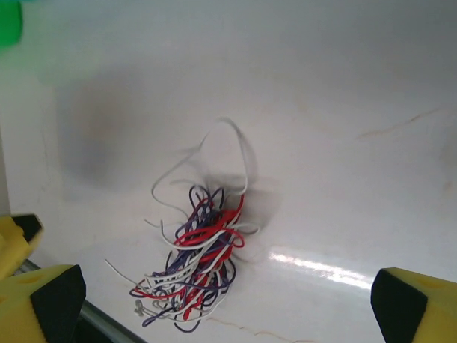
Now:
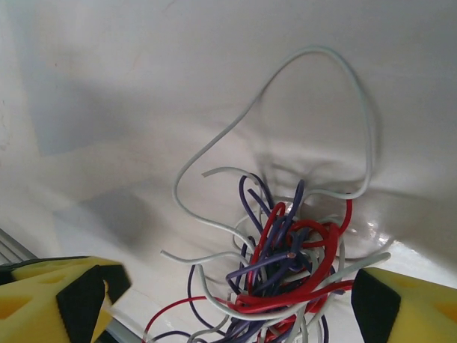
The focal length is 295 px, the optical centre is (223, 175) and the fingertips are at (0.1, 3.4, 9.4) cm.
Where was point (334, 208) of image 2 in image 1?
[237, 200]
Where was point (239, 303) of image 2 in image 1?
[181, 241]
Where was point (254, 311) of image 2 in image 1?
[187, 244]
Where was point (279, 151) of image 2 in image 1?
[211, 172]
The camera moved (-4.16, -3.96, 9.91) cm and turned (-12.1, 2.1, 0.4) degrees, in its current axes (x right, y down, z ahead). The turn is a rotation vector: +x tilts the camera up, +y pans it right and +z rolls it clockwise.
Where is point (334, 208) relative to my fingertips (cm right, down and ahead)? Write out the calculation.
Match in image 1: (237, 200)
Lens distortion: small
Without the rotation = (237, 200) rotated by (12.1, -2.1, -0.4) degrees = (226, 137)
Disparity in x = 226 − 334 = -108 px
Pixels from centre = 226 − 223 = 3 px
Depth = (focal length × move right − pixels from centre × move ahead) ÷ disparity = (295 × (-4.16) − 3 × 9.91) ÷ (-108) = (-1227.2 − 29.73) ÷ (-108) = -1256.93 ÷ (-108) = 11.6 cm
Right of the camera = (x − centre x) × depth ÷ focal length = (334 − 223) × 11.6 ÷ 295 = 4.4 cm
Down from the camera = (y − centre y) × depth ÷ focal length = (208 − 175) × 11.6 ÷ 295 = 1.3 cm
From the fingertips = (right, down, depth) − fingertips = (4.4, 1.3, 11.6) − (0.1, 3.4, 9.4) = (4.3, -2.1, 2.2) cm
Would the fingertips close on that exact spot? no
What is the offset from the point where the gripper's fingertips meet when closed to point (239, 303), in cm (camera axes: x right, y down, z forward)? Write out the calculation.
Match in image 1: (181, 241)
Lens distortion: small
Without the rotation = (181, 241) rotated by (12.1, -2.1, -0.4) degrees = (171, 178)
Disparity in y = 178 − 303 = -125 px
Pixels from centre = 178 − 175 = 3 px
Depth = (focal length × move down − pixels from centre × move ahead) ÷ disparity = (295 × (-3.96) − 3 × 9.91) ÷ (-125) = (-1168.2 − 29.73) ÷ (-125) = -1197.93 ÷ (-125) = 9.6 cm
Right of the camera = (x − centre x) × depth ÷ focal length = (239 − 223) × 9.6 ÷ 295 = 0.5 cm
Down from the camera = (y − centre y) × depth ÷ focal length = (303 − 175) × 9.6 ÷ 295 = 4.2 cm
From the fingertips = (right, down, depth) − fingertips = (0.5, 4.2, 9.6) − (0.1, 3.4, 9.4) = (0.4, 0.8, 0.2) cm
Would the fingertips close on that exact spot? yes
